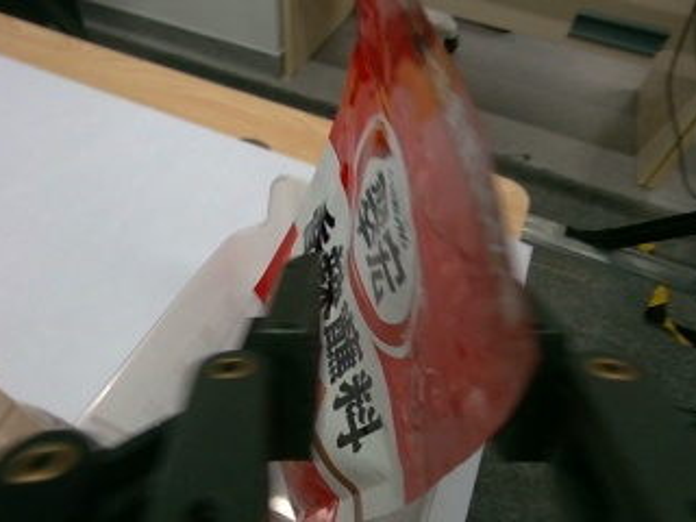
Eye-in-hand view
quick q: pixel (207, 249) under 0.14 meters from the cam?
Answer: no
Given 2.1 meters, is pixel (536, 168) nearer the camera than that?
Answer: yes
Would you say pixel (660, 190) lies more than 2 meters from where the camera is?
Answer: no
what is distance of pixel (7, 342) to the camera
Answer: 0.28 meters
What's the camera depth reading for pixel (179, 57)?
Answer: 1.61 meters
Which one is more in the foreground, pixel (70, 133) or pixel (238, 112)?
Answer: pixel (70, 133)
